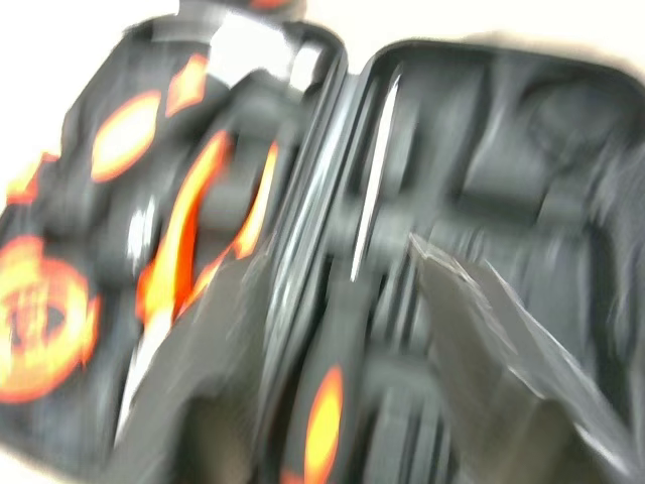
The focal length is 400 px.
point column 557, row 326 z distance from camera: 16 cm
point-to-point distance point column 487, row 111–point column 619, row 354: 12 cm
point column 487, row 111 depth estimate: 20 cm
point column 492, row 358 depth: 6 cm
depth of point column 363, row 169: 19 cm
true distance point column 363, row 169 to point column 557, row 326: 11 cm
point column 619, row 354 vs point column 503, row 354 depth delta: 9 cm
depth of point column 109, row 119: 21 cm
